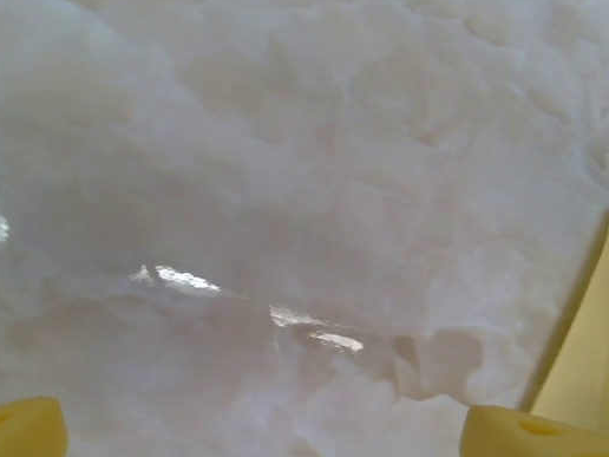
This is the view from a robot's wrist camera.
**Find the distance between the yellow paper near 595,385 and the camera.**
18.8 centimetres

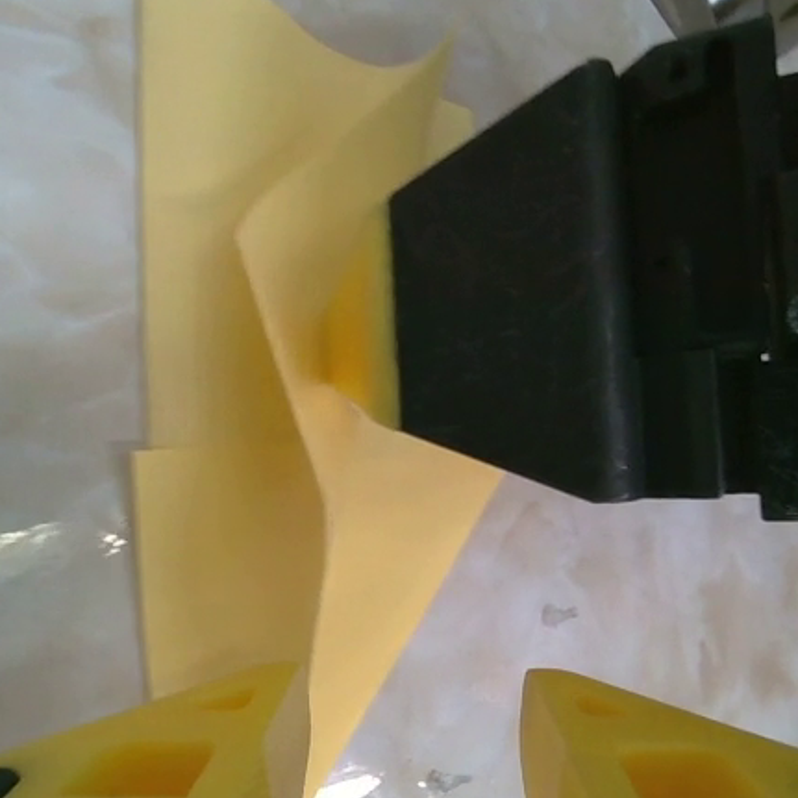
**Find the distance between the yellow paper near 302,530 and the camera.**
15.1 centimetres

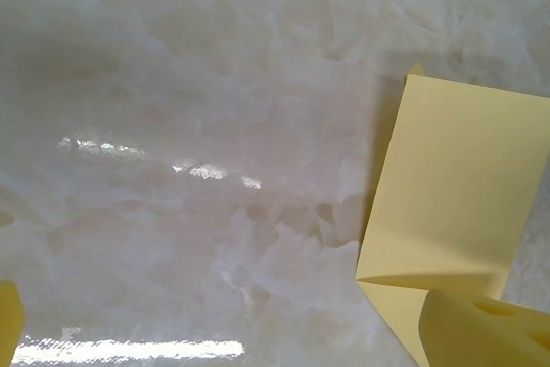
**Find the distance between the paper near 469,146 and the camera.**
17.6 centimetres

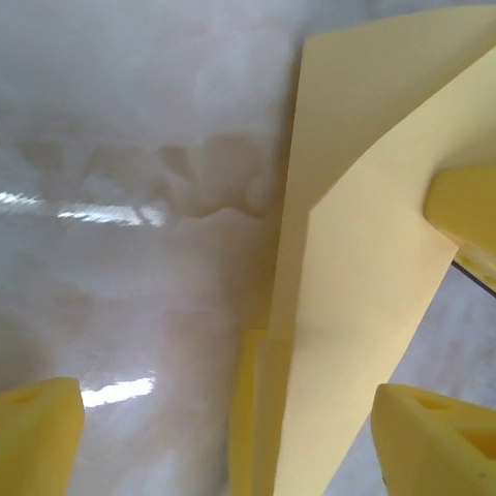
**Find the distance between the yellow paper near 405,97 and the camera.**
10.6 centimetres

